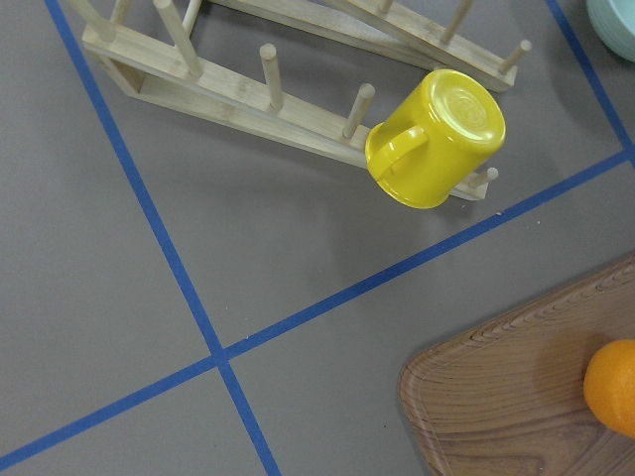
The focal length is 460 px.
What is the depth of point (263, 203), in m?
0.383
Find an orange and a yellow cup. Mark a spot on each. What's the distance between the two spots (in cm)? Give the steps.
Orange: at (609, 379), depth ≈ 33.7 cm
Yellow cup: at (444, 131), depth ≈ 27.8 cm
Offset in the image plane ≈ 21.8 cm
Depth offset = 33.7 − 27.8 = 5.9 cm
Straight-line distance = √(offset in the image plane² + depth offset²) = √(21.8² + 5.9²) = 22.6 cm
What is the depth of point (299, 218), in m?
0.384
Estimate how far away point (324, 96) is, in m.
0.393
